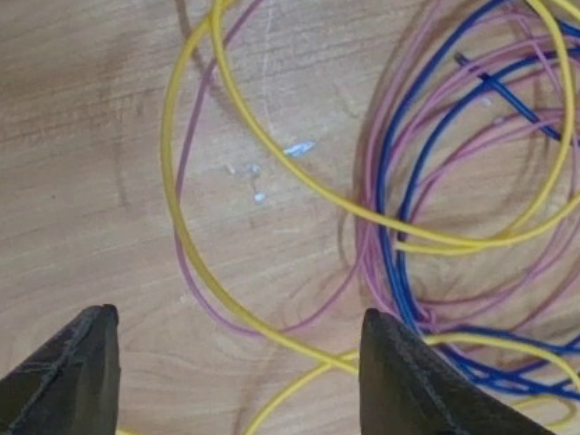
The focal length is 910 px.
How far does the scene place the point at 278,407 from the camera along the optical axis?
0.24 metres

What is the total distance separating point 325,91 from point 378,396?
0.09m

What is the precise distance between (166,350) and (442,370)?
4.39 inches

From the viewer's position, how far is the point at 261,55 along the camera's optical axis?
0.643 ft

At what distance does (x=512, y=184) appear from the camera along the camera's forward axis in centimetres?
23.4

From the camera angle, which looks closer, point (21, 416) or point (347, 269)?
point (21, 416)

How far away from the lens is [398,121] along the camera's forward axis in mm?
209

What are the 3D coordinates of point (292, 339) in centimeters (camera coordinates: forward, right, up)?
(22.7, 0.0, -3.1)

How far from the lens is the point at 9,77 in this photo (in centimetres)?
17.9

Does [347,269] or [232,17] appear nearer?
[232,17]

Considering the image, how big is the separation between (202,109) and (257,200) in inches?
1.03

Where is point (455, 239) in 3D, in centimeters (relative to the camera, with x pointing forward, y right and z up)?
(22.3, 4.0, -0.5)

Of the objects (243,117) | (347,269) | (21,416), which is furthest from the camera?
(347,269)

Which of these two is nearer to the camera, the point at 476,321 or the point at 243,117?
the point at 243,117

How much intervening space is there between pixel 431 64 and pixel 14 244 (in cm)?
10.0

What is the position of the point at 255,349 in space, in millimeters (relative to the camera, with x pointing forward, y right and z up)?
(227, -9, -33)

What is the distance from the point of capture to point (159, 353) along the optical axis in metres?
0.22

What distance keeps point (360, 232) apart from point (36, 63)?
0.09 m

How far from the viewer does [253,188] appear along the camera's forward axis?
208 mm

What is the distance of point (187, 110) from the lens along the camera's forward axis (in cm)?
19.5

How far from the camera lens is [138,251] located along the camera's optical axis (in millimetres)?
205

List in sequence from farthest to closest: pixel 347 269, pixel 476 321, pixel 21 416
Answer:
1. pixel 476 321
2. pixel 347 269
3. pixel 21 416

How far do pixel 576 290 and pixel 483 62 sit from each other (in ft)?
0.26
